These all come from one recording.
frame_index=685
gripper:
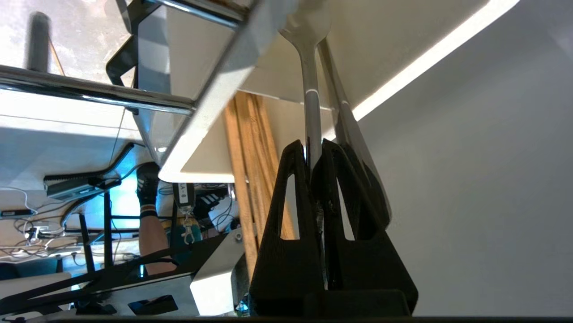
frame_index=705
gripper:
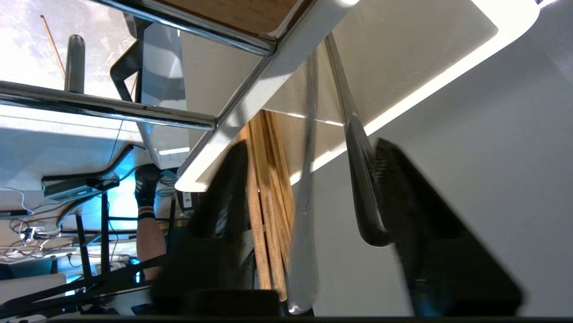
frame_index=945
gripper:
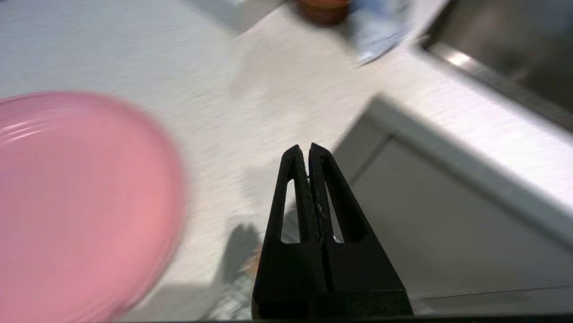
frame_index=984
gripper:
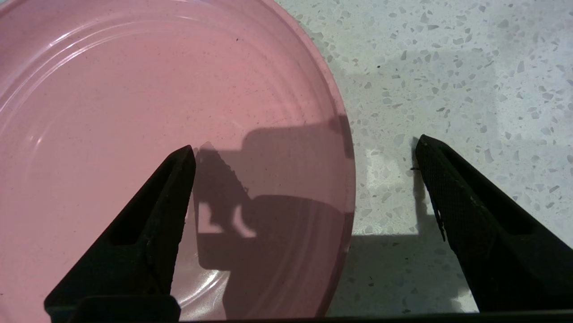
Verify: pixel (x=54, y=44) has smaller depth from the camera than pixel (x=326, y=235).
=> no
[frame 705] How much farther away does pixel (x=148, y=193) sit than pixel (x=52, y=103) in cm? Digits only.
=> 123.1
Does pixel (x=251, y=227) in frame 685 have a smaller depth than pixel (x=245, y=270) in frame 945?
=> yes
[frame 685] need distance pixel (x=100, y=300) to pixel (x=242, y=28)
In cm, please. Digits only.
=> 39.0
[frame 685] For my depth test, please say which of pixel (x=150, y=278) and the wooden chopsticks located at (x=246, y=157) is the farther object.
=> pixel (x=150, y=278)
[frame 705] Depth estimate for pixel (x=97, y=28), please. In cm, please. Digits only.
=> 66.6
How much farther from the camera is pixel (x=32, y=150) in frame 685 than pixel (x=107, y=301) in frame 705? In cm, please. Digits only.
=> 65.6
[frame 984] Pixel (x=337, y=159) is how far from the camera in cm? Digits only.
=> 11.9
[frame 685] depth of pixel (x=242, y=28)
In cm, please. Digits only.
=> 8.5
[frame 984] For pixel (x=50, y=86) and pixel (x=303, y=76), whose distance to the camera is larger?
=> pixel (x=50, y=86)
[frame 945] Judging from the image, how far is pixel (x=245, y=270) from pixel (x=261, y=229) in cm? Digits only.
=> 3.4
